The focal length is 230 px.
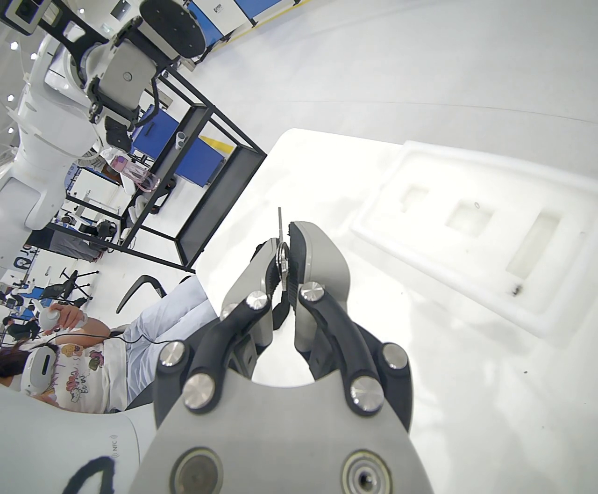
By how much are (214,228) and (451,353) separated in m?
1.148

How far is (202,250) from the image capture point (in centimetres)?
122.2

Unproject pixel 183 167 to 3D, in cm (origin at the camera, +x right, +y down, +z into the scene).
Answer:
(-109.5, -70.2, 221.9)

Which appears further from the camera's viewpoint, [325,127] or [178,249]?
[325,127]

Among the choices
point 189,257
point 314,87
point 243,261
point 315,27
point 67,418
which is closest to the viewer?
point 67,418

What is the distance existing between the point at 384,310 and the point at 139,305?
2.814 m

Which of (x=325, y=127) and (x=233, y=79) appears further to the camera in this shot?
(x=233, y=79)

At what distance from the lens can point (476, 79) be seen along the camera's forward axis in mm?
1030

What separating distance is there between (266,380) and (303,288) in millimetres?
472

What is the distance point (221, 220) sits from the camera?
120.2 centimetres

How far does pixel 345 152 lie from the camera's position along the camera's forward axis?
57.4 cm

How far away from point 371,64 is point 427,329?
6.143 feet

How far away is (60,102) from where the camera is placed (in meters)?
0.282

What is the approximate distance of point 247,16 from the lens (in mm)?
3484

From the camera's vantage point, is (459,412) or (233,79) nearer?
(459,412)

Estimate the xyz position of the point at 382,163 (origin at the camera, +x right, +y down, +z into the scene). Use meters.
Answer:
(0.205, -0.169, 0.496)

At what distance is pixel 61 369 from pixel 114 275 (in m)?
3.300

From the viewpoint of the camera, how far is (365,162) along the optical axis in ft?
1.721

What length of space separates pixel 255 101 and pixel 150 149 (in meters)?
1.264

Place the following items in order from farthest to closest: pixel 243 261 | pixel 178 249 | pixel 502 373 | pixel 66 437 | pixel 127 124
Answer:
pixel 178 249 → pixel 243 261 → pixel 66 437 → pixel 502 373 → pixel 127 124

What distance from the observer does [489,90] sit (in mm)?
969

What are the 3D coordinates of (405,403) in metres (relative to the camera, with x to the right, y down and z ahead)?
(0.034, 0.050, 0.064)

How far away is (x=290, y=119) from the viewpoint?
6.166 feet
